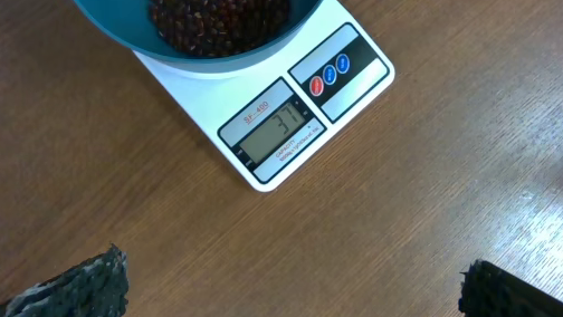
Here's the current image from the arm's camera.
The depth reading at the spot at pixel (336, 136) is 30.5 cm.
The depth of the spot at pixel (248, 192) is 29.8 cm.
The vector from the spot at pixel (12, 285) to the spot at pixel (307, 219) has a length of 23.0 cm.
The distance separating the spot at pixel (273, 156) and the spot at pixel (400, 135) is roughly 11.2 cm.
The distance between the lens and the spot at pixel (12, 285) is 28.7 cm.
